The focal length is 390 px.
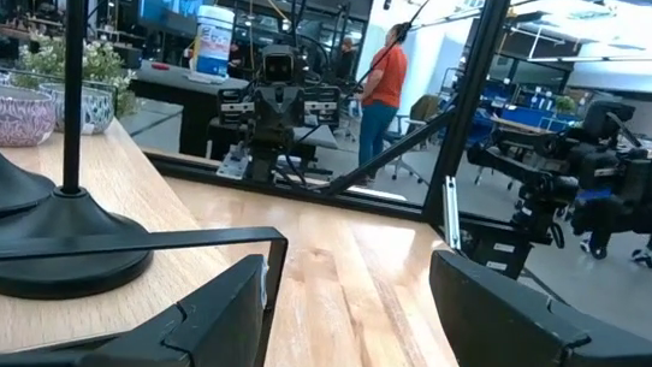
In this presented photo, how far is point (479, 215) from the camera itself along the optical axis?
89.0 cm

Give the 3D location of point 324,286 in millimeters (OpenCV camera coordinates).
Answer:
(-3, 127, 475)

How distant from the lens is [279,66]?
0.596 m

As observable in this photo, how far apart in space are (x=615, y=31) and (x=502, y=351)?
604.7cm

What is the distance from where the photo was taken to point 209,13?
3.835 feet

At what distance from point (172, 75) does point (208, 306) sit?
1.208 m

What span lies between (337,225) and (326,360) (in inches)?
13.64

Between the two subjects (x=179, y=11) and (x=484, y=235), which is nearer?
(x=484, y=235)

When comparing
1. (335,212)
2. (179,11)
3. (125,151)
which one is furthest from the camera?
(179,11)

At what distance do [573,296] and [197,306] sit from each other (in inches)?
130.83

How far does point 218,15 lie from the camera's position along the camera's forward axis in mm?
1175

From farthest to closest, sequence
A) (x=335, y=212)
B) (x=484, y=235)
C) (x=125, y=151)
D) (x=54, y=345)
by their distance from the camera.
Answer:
1. (x=484, y=235)
2. (x=335, y=212)
3. (x=125, y=151)
4. (x=54, y=345)

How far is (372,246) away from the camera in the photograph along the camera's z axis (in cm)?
63.0

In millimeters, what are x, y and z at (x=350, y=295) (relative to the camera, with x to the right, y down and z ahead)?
(30, 136, 470)

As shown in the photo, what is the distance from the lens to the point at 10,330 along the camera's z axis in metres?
0.115

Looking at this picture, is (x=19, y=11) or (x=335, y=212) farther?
(x=19, y=11)

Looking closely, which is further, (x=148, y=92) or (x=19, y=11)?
(x=19, y=11)

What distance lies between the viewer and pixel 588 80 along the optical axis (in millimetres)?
4905

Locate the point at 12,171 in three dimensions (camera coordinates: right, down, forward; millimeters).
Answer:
(-160, -6, 190)

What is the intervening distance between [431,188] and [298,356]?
0.535 meters

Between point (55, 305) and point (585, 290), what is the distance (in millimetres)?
3520

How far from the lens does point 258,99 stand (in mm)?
575

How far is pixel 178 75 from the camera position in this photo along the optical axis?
1160 millimetres
